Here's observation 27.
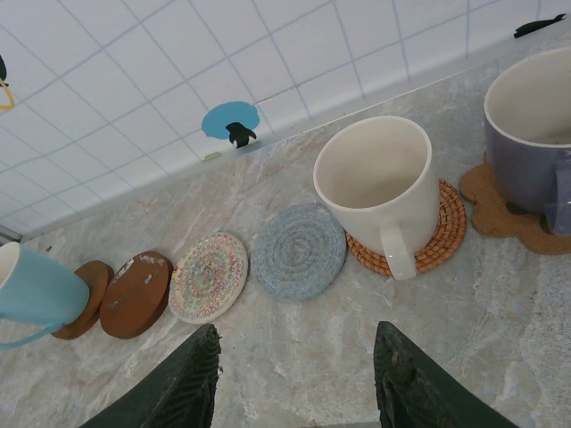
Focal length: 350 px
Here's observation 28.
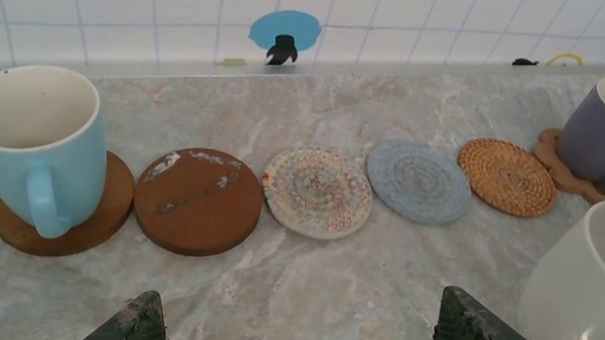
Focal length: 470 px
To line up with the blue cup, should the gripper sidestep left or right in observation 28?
left
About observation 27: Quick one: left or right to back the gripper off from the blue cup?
right
